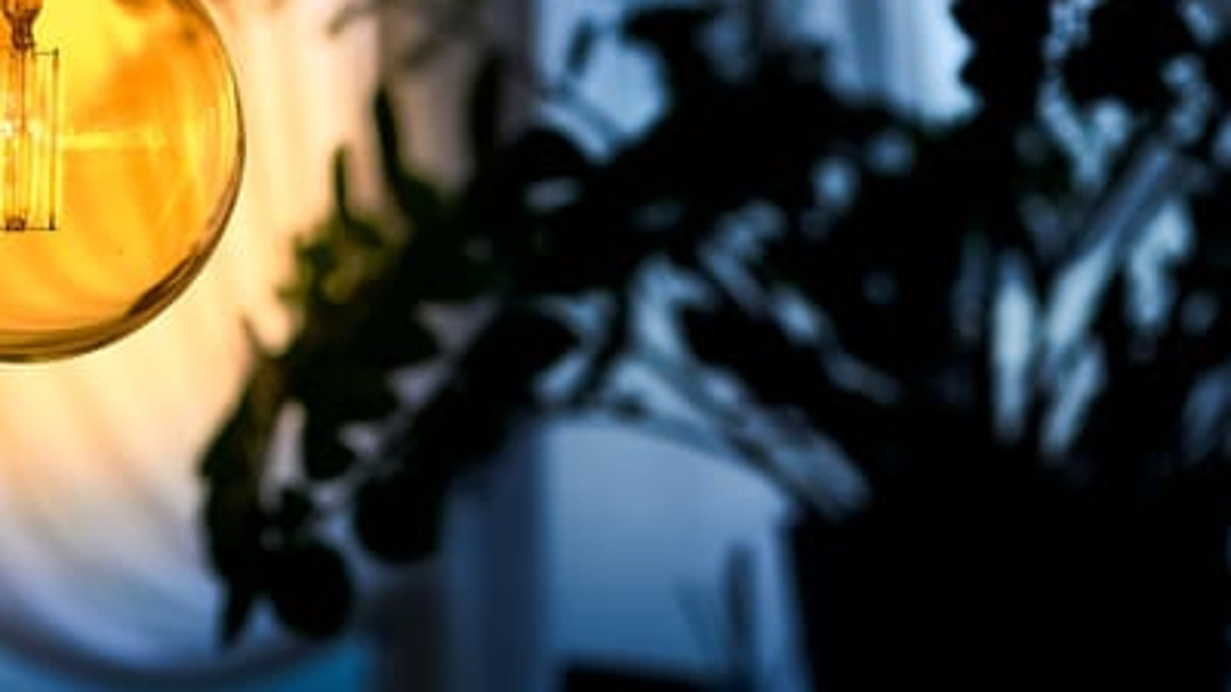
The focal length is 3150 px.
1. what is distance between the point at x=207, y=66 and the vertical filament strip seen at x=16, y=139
0.047 meters
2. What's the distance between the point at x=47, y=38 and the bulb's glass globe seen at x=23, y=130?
0.023 meters
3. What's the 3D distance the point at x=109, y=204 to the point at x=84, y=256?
0.013 meters
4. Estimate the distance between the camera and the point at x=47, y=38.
0.709 meters
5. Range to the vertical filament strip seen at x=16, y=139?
0.701 meters
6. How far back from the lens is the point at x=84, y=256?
0.704 meters
